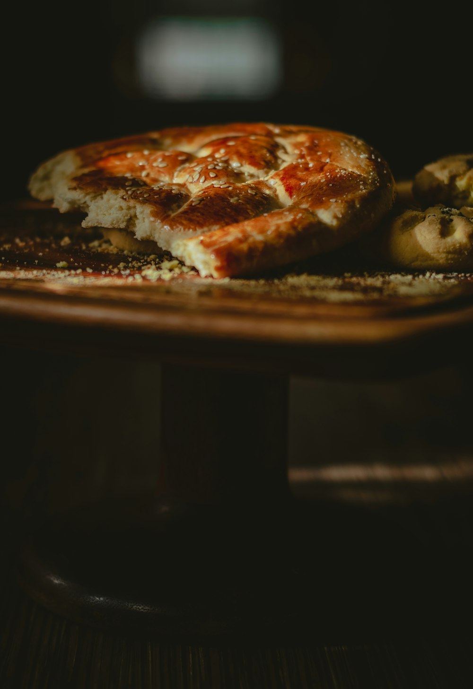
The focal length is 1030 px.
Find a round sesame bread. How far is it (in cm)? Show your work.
Location: (227, 192)
Edges: (29, 187), (393, 195)
Span in the image = √((393 - 29)² + (195 - 187)²) = 364 px
Actual span ≈ 22.0 cm
Distance from the camera = focal length · actual span / span in the image = 1030 · 22.0 / 364 = 62.3 cm
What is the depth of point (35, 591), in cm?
67.4
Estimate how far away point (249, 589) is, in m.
0.65
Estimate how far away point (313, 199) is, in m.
0.60
